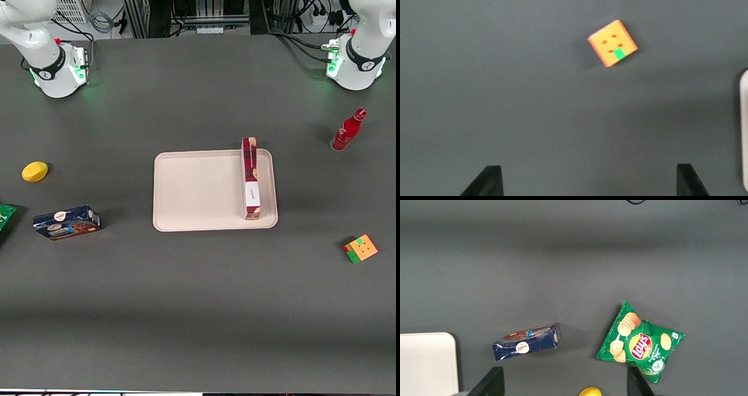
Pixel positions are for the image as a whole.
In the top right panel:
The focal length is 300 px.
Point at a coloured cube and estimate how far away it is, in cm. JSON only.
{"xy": [614, 43], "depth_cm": 47.2}
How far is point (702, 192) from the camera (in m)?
0.117
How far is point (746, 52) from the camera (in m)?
0.535
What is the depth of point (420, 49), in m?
0.517
